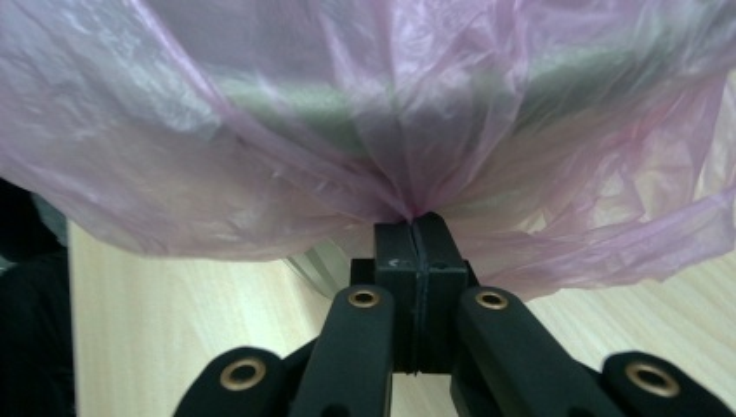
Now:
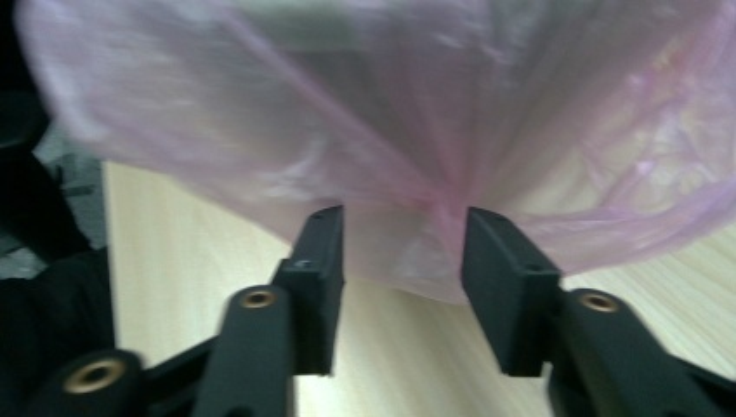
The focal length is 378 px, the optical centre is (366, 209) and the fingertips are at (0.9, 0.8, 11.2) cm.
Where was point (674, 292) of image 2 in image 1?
[647, 328]
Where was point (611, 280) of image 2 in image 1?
[584, 311]
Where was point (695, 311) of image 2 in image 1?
[665, 348]
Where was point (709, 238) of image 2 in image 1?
[684, 274]
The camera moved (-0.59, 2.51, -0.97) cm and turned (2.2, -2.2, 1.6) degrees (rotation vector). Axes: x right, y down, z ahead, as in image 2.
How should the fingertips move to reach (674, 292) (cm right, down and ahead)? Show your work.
Match in image 1: (647, 328)
Lens distortion: small
Corrected for the turn = (647, 328) rotated by (-2.2, 2.2, -1.6) degrees = (678, 340)
Parallax in y = 340 - 292 = 48 px
Pixels from centre = 340 - 209 = 131 px
Depth = (focal length · move down - pixels from centre · move ahead) / parallax = (378 · 2.51 - 131 · (-0.97)) / 48 = (948.78 - (-127.07)) / 48 = 1075.85 / 48 = 22.4 cm
Right of the camera ≈ 18.4 cm
Down from the camera ≈ 5.0 cm
Offset = (right, down, depth) - fingertips = (18.4, 5.0, 22.4) - (0.9, 0.8, 11.2) = (17.5, 4.2, 11.2) cm
Is that point where the fingertips would close? no
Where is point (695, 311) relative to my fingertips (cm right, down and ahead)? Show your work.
Match in image 1: (665, 348)
Lens distortion: small
Corrected for the turn = (665, 348) rotated by (-2.2, 2.2, -1.6) degrees = (698, 361)
Parallax in y = 361 - 311 = 50 px
Pixels from centre = 361 - 209 = 152 px
Depth = (focal length · move down - pixels from centre · move ahead) / parallax = (378 · 2.51 - 152 · (-0.97)) / 50 = (948.78 - (-147.44)) / 50 = 1096.22 / 50 = 21.9 cm
Right of the camera ≈ 19.2 cm
Down from the camera ≈ 6.0 cm
Offset = (right, down, depth) - fingertips = (19.2, 6.0, 21.9) - (0.9, 0.8, 11.2) = (18.3, 5.2, 10.7) cm
Is that point where the fingertips would close? no
